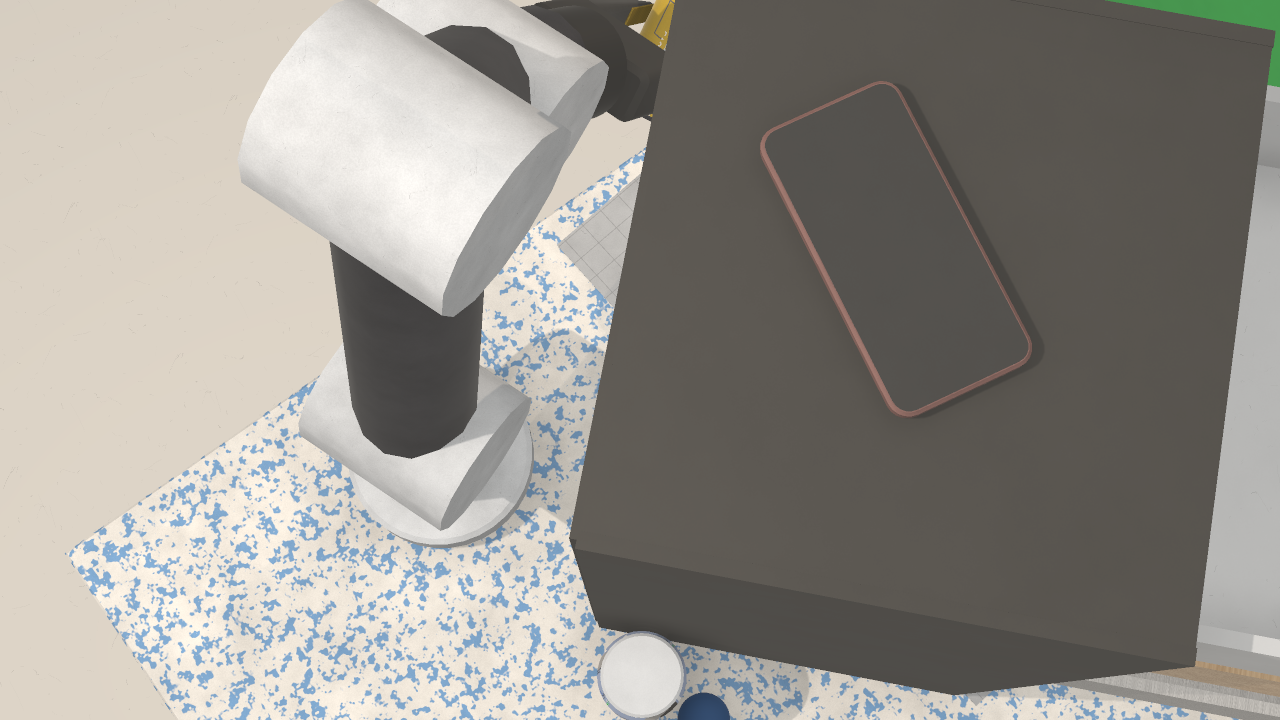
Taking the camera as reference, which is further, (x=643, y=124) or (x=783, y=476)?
(x=643, y=124)

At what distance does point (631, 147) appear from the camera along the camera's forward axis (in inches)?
94.62

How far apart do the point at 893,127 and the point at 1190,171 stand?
0.141 metres

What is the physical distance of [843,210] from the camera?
2.762 ft

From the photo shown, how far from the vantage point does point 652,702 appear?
1263 mm

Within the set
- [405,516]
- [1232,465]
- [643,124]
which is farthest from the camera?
[643,124]

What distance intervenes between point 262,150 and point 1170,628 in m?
0.466

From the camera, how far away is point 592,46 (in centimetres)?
113.5

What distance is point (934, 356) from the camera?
32.61 inches

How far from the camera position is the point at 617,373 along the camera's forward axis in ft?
2.738

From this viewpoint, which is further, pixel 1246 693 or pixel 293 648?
pixel 293 648

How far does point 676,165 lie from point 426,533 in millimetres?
620

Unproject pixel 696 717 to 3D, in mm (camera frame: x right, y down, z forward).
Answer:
(42, 268, 1373)

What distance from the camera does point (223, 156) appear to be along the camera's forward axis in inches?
94.43

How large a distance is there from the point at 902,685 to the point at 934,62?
678 millimetres

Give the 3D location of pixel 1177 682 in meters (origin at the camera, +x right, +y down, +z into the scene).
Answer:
(0.377, 0.226, 1.286)

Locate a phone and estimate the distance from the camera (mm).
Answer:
(895, 249), 838 mm

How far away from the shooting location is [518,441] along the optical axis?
141.8 cm
